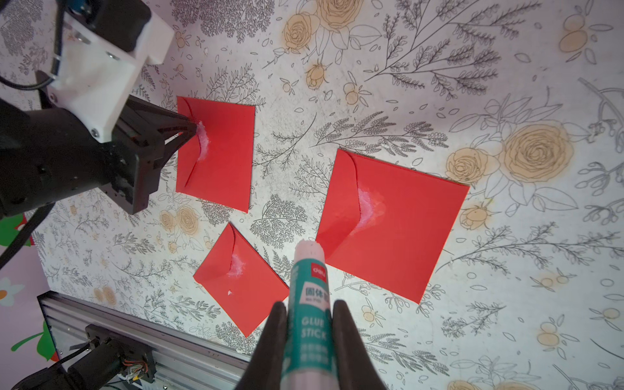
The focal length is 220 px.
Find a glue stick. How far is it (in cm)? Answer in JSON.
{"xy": [308, 367], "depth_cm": 6.1}
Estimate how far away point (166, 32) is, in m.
0.15
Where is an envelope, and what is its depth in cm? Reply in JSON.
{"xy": [391, 210], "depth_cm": 19.6}
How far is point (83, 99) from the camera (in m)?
0.14
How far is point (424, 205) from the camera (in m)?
0.18
